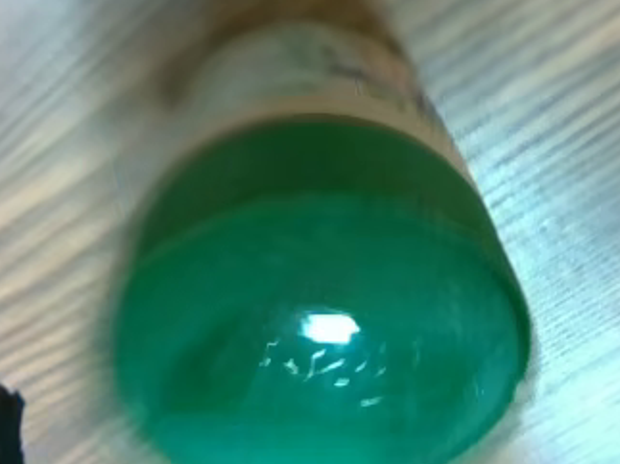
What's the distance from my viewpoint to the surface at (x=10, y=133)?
~0.151m
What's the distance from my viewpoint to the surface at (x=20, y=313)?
~0.182m
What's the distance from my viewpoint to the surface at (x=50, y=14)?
~0.135m
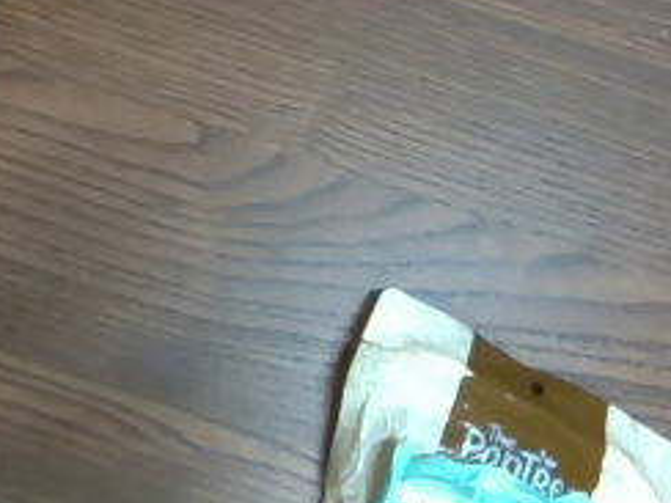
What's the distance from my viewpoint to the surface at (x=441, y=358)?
~0.382m
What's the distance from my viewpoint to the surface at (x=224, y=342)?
~0.390m
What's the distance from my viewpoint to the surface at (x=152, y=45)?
~0.400m
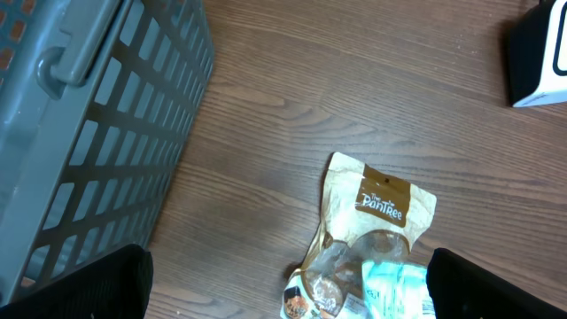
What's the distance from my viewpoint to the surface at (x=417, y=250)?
~0.387m
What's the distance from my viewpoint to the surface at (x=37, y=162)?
~0.131m
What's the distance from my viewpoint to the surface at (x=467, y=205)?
~0.391m
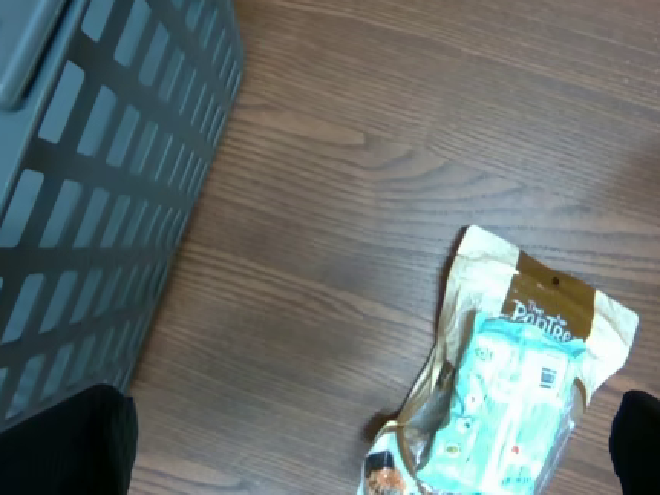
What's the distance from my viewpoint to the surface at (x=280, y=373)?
~0.392m
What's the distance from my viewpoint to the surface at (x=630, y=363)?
~0.375m
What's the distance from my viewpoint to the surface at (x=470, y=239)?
~0.373m
